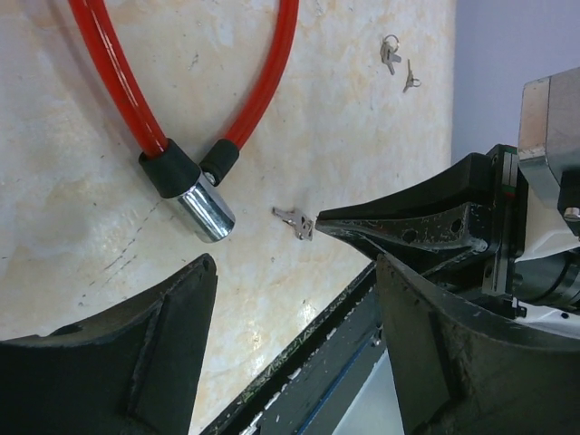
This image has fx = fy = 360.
Q: Which is nearer to us in this shot, the spot at [56, 33] or the spot at [337, 53]?
A: the spot at [56, 33]
Q: What is the depth value of the spot at [185, 50] in m?
A: around 0.192 m
Q: Estimate the camera's range to the spot at [463, 213]. [m]
A: around 0.179 m
Q: What's the range from the camera to the spot at [436, 41] in m?
A: around 0.536 m
Q: In this picture, how far from the camera is the spot at [501, 381] in m?
A: around 0.058 m
